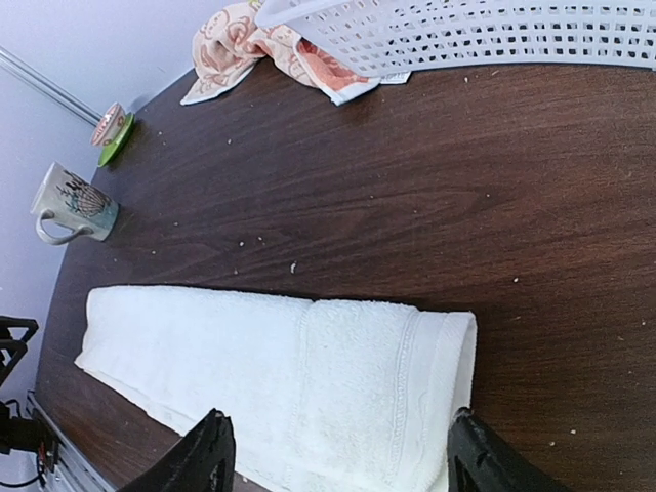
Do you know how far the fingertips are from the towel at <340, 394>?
Approximately 10.1 cm.
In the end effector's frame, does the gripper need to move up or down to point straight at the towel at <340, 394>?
Down.
